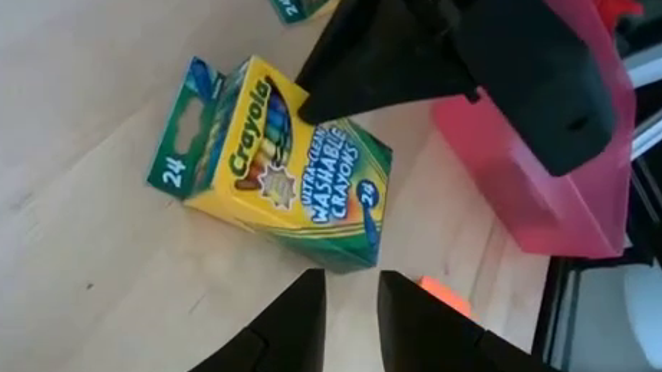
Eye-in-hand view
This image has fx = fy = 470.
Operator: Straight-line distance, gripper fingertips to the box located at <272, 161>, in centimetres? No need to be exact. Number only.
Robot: 11
